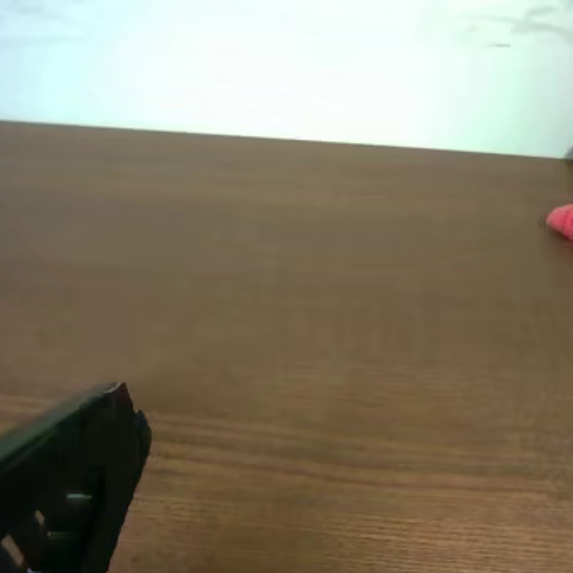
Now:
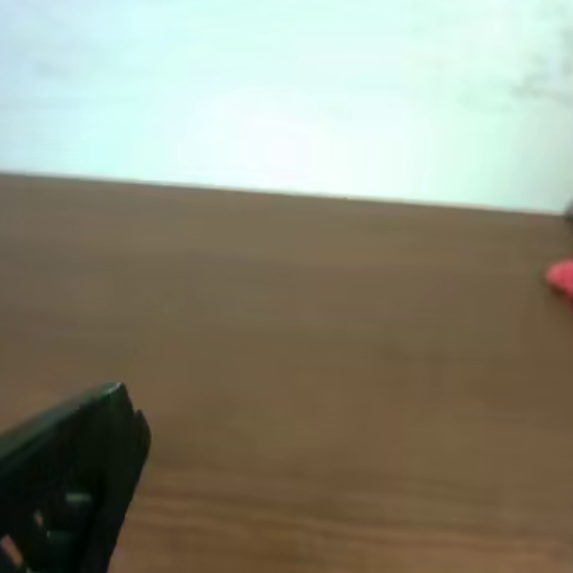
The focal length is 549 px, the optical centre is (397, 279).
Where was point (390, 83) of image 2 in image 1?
[385, 20]
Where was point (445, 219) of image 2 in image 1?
[444, 165]
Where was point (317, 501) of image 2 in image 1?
[316, 444]
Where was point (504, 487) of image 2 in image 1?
[505, 429]
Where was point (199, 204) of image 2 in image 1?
[190, 152]
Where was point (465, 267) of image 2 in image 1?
[465, 212]
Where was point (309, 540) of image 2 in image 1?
[308, 482]
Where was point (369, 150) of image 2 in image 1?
[365, 93]
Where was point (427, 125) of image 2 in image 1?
[424, 65]
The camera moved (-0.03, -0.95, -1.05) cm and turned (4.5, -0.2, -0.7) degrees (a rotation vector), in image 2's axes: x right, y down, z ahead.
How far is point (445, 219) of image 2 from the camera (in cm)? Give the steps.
Match in image 1: (444, 165)
Lens distortion: small
Corrected for the turn = (444, 165) rotated by (-4.5, 0.2, 0.7) degrees = (446, 210)
Parallax in y = 210 − 219 = -9 px, too small to triangulate
Estimated depth ≈ 60.7 cm
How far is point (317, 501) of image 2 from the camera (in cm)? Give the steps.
Match in image 1: (316, 444)
Lens distortion: small
Corrected for the turn = (316, 444) rotated by (-4.5, 0.2, 0.7) degrees = (313, 491)
Parallax in y = 491 − 501 = -10 px
Pixels from centre = 491 − 279 = 212 px
Depth = (focal length × move down − pixels from centre × move ahead) / parallax = (549 × (-0.95) − 212 × (-1.05)) / (-10) = (-521.55 − (-222.6)) / (-10) = -298.95 / (-10) = 29.9 cm
